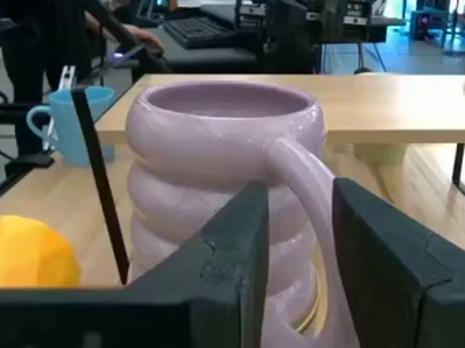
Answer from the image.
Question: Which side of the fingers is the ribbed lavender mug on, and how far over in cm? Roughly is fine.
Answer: left 3 cm

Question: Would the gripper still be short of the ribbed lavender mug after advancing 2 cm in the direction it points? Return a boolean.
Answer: true

